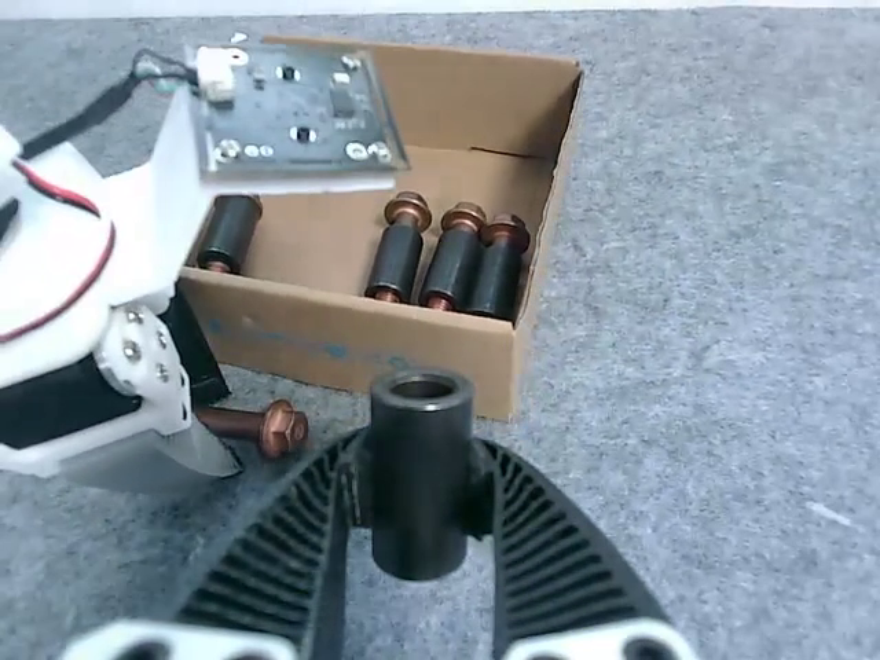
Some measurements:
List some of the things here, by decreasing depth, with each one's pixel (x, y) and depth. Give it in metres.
- cardboard box: [490, 129]; 0.292 m
- copper bolt: [409, 206]; 0.266 m
- copper bolt: [465, 215]; 0.259 m
- copper bolt: [508, 227]; 0.252 m
- copper bolt: [382, 294]; 0.240 m
- copper bolt: [278, 431]; 0.206 m

